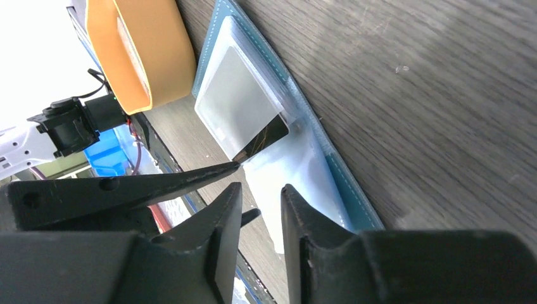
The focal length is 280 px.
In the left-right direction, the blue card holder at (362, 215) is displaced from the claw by 5.2cm to the right.
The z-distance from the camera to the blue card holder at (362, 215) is 13.8cm.
